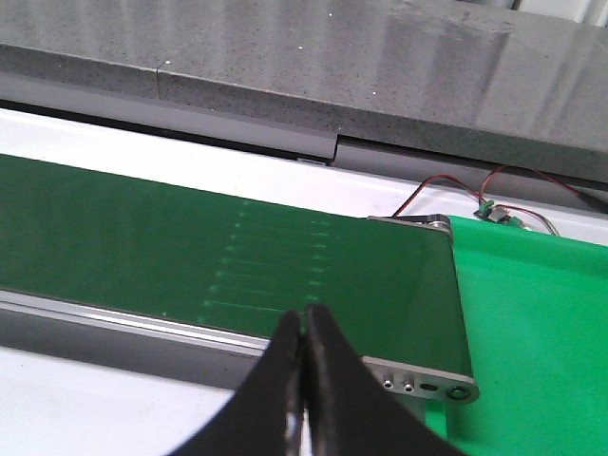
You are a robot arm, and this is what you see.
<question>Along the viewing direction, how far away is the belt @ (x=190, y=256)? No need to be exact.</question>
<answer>36cm.</answer>
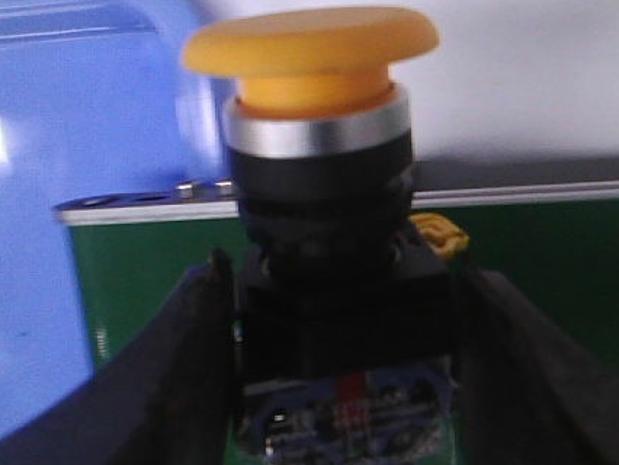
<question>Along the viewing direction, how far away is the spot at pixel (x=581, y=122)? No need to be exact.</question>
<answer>25cm.</answer>
